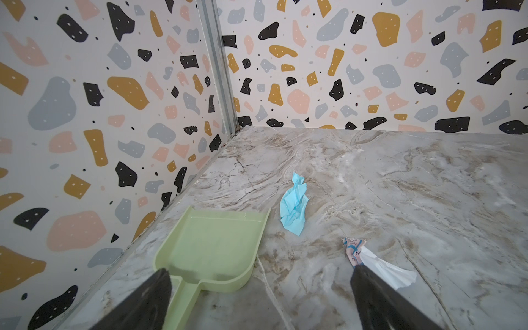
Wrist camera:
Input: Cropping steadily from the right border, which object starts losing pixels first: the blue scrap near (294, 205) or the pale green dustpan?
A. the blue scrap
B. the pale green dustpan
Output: A
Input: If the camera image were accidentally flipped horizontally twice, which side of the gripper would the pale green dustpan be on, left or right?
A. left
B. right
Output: A
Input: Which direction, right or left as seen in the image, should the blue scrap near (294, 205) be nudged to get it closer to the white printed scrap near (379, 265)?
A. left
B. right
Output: B
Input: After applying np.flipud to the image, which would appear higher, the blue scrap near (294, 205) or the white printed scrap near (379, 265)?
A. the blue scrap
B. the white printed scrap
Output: B
